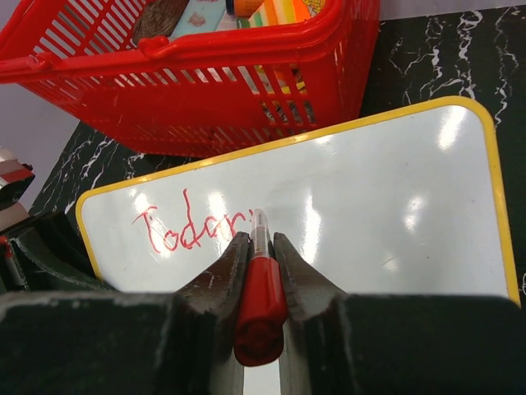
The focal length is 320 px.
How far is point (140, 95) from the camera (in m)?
0.354
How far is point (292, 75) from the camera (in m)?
0.248
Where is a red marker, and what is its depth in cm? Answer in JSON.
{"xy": [261, 309], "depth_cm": 7.6}
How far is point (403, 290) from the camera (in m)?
0.233
